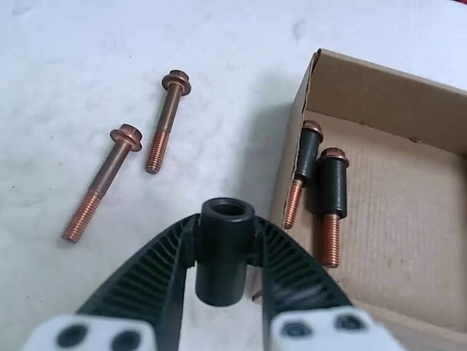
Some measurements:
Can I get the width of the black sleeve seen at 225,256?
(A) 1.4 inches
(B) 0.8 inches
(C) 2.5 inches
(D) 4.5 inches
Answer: B
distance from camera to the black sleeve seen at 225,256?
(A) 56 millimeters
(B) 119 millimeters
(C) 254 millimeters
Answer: B
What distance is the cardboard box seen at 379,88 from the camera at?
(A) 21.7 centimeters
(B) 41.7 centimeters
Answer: A
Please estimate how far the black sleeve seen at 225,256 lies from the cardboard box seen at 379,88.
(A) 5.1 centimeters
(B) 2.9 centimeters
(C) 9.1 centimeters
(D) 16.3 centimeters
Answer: D
